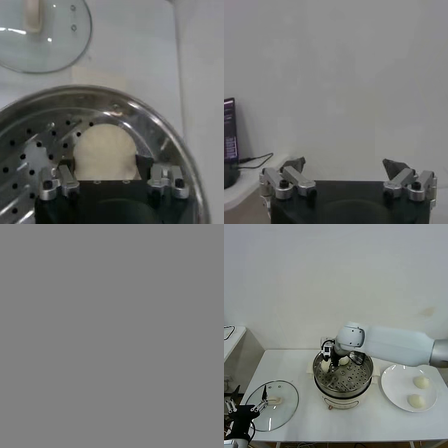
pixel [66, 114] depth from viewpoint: 284 millimetres
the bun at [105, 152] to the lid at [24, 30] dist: 373 millimetres
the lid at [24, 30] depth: 443 millimetres
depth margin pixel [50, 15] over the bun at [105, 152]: 257 millimetres
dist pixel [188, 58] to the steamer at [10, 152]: 531 millimetres
